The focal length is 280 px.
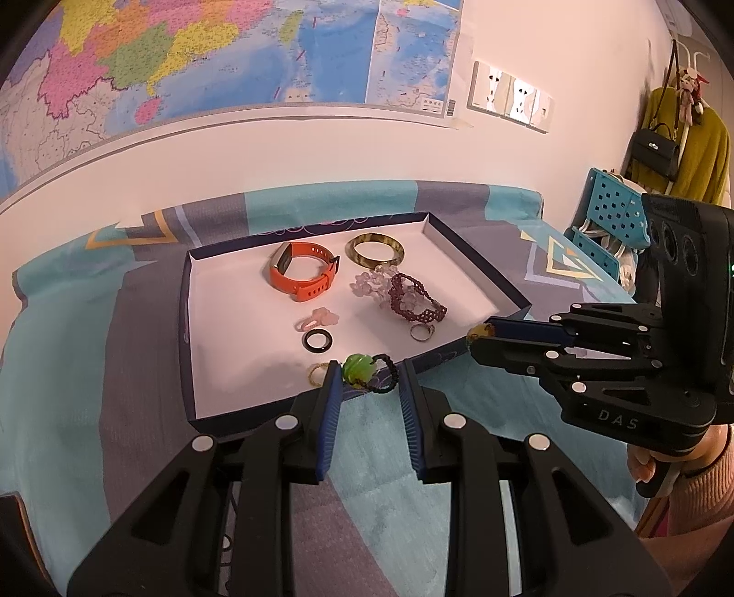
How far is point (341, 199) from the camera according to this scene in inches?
14.58

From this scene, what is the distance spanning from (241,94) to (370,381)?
0.331 m

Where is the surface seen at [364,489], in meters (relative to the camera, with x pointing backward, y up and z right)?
(-0.143, -0.117, -0.002)

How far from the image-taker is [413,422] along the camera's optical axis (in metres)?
0.081

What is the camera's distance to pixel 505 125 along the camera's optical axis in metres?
0.410

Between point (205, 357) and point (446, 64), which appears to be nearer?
point (205, 357)

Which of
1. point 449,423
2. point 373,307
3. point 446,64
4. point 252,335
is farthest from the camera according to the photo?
point 446,64

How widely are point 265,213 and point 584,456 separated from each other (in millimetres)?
432

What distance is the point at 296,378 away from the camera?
7.61 inches

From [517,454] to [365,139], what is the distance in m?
0.388

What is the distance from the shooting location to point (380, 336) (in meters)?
0.233

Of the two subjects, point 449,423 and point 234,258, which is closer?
point 449,423

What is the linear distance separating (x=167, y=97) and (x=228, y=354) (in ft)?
0.971

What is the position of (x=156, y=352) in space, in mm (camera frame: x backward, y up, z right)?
(-184, -47, -178)

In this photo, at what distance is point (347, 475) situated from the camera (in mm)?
149

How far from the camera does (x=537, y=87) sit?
14.29 inches

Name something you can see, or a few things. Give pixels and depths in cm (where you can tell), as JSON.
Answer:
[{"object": "clear pink bracelet", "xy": [367, 284]}, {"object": "hanging yellow coat", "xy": [701, 152]}, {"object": "blue perforated chair", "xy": [605, 220], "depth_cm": 62.3}, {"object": "maroon beaded bracelet", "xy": [414, 303]}, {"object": "dark blue tray", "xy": [186, 321], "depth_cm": 18.8}, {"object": "amber bangle", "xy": [375, 250]}]

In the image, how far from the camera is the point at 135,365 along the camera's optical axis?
17.0 centimetres
